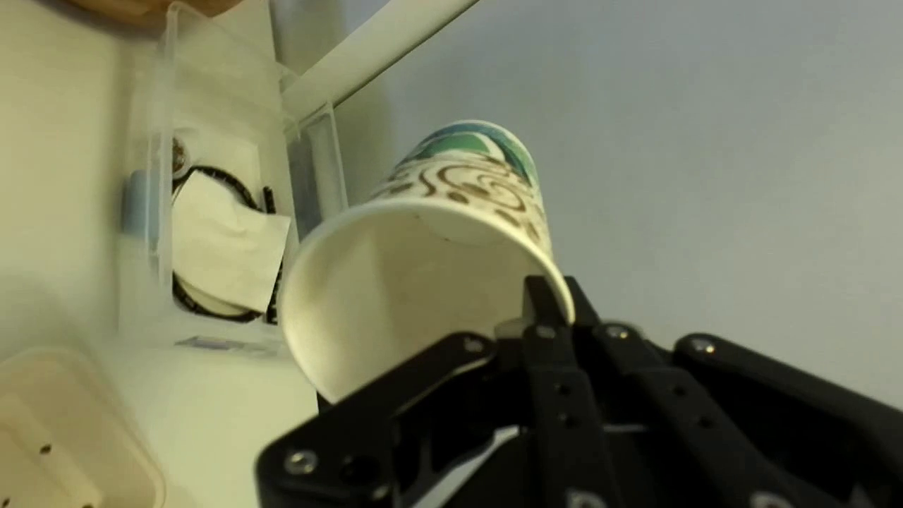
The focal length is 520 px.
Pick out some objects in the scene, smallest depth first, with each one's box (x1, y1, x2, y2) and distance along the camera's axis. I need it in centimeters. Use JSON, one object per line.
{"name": "beige plastic tray", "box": [0, 349, 165, 508], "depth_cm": 35.5}
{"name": "black round cord", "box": [172, 165, 262, 322], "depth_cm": 47.6}
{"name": "white paper", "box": [172, 171, 290, 312], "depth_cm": 54.4}
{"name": "clear plastic bin", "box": [119, 3, 347, 356], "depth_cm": 63.5}

